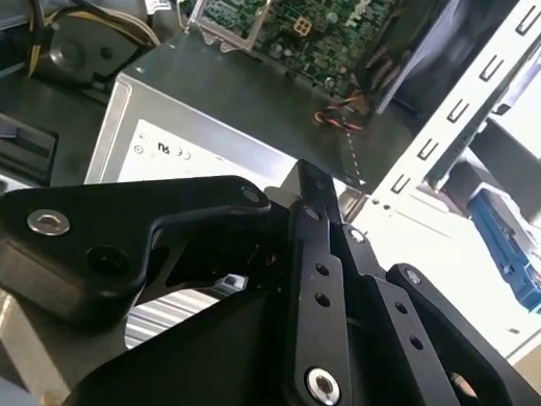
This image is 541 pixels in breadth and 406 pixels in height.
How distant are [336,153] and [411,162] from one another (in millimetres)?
62

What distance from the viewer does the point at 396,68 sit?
0.671 ft

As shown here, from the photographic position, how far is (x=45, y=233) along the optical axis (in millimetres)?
71

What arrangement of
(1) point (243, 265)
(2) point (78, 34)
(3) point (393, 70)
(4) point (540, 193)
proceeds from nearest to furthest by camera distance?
(1) point (243, 265) < (3) point (393, 70) < (4) point (540, 193) < (2) point (78, 34)

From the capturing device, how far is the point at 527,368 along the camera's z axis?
199.5cm

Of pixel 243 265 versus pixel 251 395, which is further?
pixel 243 265

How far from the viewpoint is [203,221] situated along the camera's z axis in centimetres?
9.5

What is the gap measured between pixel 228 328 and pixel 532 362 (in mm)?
2428

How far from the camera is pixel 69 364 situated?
6.4cm

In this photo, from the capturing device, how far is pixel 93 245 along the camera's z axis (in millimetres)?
74

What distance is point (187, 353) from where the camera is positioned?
0.219ft

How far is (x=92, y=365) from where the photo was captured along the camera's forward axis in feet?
0.214

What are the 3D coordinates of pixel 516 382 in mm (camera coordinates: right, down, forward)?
(51, 37, 83)

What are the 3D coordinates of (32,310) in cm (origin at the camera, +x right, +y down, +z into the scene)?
(-3.9, 1.8, 6.9)

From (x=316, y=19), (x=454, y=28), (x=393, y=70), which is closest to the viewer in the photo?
(x=454, y=28)

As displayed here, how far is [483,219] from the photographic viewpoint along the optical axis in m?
0.334

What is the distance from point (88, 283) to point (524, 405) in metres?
0.083

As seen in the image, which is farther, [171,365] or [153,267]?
[153,267]

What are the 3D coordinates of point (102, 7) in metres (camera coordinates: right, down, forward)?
(-0.132, -0.153, 0.326)

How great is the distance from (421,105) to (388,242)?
0.846 ft

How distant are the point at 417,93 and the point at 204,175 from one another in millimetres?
119

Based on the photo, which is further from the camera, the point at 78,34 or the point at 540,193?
the point at 78,34

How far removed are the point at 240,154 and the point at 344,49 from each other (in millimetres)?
154
